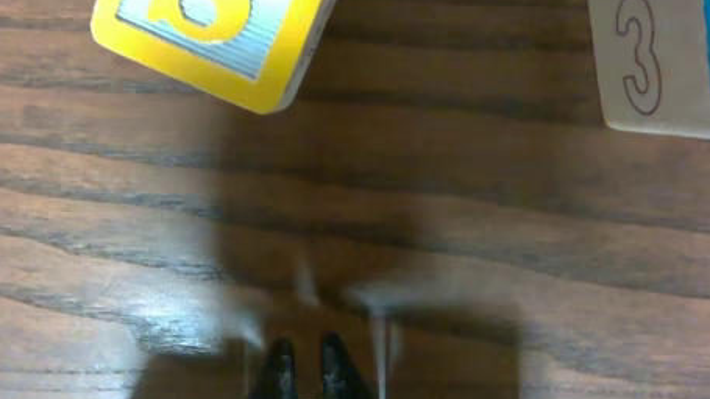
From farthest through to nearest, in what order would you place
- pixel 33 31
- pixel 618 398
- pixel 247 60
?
1. pixel 618 398
2. pixel 33 31
3. pixel 247 60

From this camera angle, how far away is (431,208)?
10.7 centimetres

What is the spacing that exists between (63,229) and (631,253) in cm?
12.0

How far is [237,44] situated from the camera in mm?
70

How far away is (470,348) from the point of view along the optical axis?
11.3 centimetres

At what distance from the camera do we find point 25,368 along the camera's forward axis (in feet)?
0.36

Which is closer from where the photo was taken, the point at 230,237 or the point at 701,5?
the point at 701,5

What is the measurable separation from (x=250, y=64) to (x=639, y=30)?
0.208 ft

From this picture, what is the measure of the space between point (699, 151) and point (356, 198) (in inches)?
2.66

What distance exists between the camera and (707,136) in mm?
79

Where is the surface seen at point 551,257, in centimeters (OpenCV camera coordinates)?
(4.0, 1.2, 11.0)

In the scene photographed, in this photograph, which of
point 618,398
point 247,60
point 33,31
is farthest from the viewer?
point 618,398

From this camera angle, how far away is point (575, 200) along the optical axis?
0.355 ft

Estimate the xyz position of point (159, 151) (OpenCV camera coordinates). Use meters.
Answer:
(-0.041, -0.010, 0.102)

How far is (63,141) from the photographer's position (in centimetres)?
10.0

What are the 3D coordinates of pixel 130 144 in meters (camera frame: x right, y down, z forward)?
(-0.047, -0.012, 0.101)

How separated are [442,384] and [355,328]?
23 mm

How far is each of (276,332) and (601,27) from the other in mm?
88

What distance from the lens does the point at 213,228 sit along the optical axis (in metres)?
0.11

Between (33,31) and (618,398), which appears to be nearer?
(33,31)

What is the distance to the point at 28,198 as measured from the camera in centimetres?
10.2
